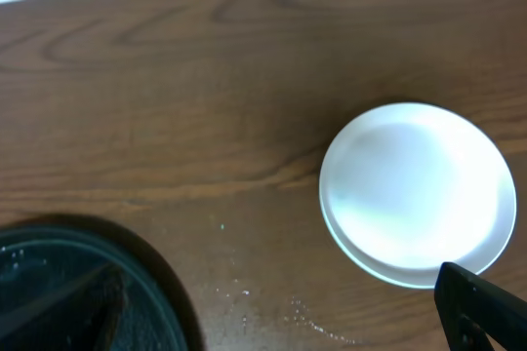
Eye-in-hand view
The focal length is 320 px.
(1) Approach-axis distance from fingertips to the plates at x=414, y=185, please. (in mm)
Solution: about 231 mm
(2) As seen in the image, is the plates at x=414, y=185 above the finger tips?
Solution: yes
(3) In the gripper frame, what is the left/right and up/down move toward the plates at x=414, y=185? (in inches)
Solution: right by 5.8 in / down by 3.1 in
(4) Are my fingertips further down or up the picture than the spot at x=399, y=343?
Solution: up
